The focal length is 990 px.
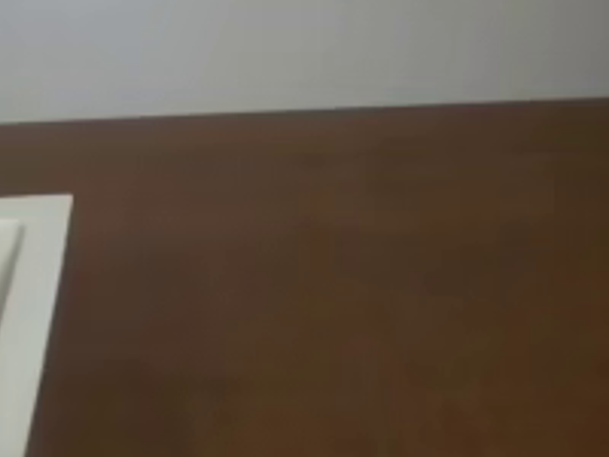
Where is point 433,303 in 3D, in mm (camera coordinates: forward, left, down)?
(446, -54, 32)

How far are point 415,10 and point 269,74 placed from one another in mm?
93

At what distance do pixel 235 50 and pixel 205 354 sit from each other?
25.1cm

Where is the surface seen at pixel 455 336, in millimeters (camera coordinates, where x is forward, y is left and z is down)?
(426, -60, 45)

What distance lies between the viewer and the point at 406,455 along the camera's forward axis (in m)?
0.360

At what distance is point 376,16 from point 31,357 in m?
0.351

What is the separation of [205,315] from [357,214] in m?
0.117

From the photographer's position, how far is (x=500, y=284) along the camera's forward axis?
46.1cm

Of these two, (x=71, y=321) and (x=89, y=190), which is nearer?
(x=71, y=321)

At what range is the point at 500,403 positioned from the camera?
0.387 meters

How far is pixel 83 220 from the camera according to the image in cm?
49.5

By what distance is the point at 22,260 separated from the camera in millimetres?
370

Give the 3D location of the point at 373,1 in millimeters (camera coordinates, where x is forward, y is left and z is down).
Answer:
(595, -38, -133)

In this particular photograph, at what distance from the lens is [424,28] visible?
608 mm

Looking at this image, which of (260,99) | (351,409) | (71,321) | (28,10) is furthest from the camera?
(260,99)

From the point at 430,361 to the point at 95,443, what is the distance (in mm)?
139

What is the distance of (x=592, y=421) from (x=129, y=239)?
0.224 meters

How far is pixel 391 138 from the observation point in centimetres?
59.6

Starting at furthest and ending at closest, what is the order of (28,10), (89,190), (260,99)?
(260,99), (28,10), (89,190)

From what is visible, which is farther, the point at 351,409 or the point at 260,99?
the point at 260,99

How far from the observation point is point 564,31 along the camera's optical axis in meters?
0.622

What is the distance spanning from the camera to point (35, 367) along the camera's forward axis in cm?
31.6

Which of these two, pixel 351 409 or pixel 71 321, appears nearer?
pixel 351 409
